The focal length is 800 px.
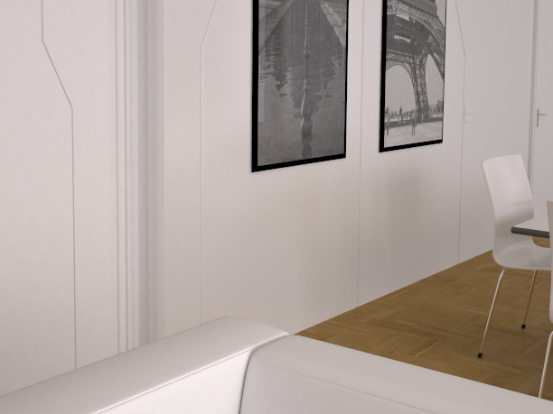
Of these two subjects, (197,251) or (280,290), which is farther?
(280,290)

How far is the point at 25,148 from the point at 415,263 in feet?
9.43

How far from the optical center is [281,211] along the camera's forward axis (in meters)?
3.99

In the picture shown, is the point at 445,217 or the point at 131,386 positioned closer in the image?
the point at 131,386

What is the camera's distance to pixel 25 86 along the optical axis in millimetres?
2959

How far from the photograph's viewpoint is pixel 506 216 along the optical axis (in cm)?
392

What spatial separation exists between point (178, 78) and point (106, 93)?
30 cm

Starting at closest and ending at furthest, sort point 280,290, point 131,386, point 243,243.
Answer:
point 131,386 → point 243,243 → point 280,290

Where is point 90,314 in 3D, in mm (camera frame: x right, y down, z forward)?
(-758, 436, 3345)

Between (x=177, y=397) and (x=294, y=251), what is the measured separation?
2.71 m

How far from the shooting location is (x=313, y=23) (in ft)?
13.1

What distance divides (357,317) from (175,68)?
187 cm

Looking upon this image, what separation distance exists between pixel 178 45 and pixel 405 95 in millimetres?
1888

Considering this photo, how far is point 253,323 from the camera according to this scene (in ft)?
5.54

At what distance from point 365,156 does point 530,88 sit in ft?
9.56

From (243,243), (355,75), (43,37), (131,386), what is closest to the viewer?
(131,386)

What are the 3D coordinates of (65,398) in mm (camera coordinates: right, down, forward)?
(-337, 304, 1321)

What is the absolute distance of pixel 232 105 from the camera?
3612 mm

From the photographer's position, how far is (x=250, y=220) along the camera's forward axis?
381cm

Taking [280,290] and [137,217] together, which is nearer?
[137,217]

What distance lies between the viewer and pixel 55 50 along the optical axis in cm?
304

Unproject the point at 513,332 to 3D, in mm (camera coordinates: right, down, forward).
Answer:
(1242, 654, 4239)

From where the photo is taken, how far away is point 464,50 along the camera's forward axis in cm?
537
